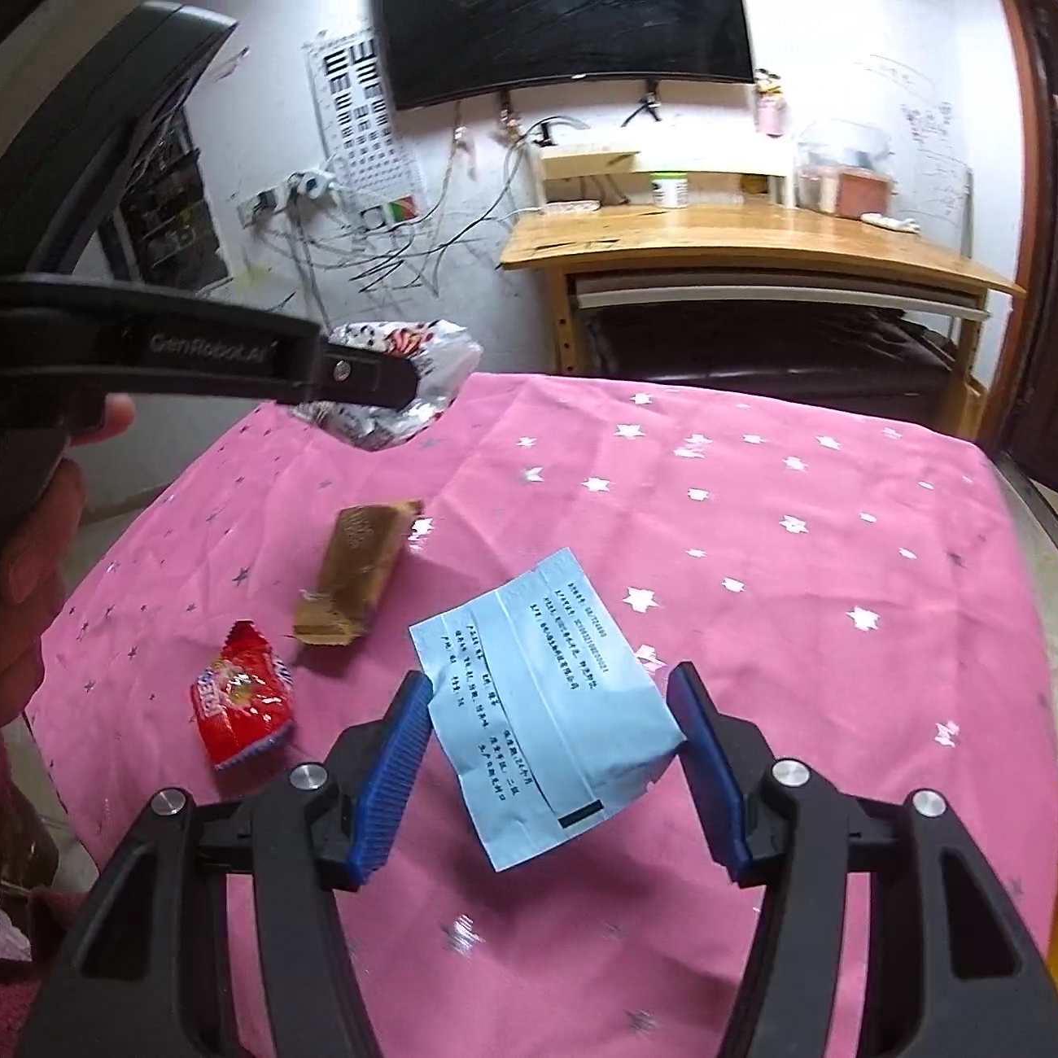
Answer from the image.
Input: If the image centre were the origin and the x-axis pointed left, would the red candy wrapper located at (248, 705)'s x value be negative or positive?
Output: Positive.
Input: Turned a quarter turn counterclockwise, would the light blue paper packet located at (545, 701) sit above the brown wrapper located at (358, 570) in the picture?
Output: Yes.
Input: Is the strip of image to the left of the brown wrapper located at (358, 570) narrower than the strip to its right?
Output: Yes.
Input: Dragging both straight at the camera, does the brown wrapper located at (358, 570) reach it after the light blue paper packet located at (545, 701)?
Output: Yes.
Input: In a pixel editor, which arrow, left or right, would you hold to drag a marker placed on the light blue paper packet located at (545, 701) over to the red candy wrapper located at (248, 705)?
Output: Left.
